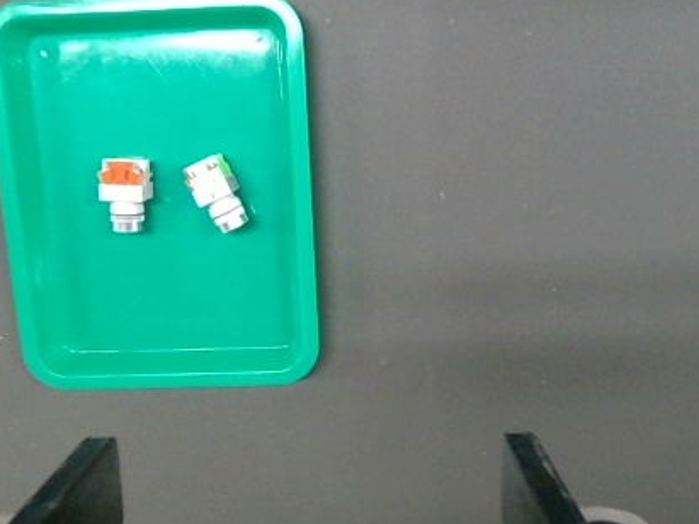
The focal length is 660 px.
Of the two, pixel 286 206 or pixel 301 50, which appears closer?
pixel 301 50

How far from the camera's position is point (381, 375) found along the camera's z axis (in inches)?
24.06

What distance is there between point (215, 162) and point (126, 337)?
7.51 inches

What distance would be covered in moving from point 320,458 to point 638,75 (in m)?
0.445

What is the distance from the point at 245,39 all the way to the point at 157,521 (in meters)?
0.463

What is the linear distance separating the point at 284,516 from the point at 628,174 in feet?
1.474

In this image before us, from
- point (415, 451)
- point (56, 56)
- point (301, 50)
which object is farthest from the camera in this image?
point (415, 451)

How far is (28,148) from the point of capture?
0.564 meters

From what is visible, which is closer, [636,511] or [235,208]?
[235,208]

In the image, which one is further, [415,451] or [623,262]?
[415,451]

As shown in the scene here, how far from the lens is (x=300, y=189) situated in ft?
1.782

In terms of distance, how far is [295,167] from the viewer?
539 millimetres

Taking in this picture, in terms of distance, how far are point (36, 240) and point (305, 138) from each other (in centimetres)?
25.5

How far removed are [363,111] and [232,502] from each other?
15.40 inches

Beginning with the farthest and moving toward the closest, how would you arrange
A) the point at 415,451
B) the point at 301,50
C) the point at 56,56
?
the point at 415,451 > the point at 56,56 > the point at 301,50

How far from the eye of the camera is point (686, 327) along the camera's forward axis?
59.1 centimetres

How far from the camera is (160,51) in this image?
552 millimetres

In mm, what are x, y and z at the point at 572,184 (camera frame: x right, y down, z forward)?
(193, -67, 565)

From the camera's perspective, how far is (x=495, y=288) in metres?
0.589

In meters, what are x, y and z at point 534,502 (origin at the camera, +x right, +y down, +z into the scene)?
(0.034, 0.044, 0.123)

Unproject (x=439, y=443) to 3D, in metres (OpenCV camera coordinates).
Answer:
(0.084, 0.169, 0.624)

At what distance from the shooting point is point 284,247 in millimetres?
585

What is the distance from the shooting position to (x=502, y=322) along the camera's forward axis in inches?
23.45
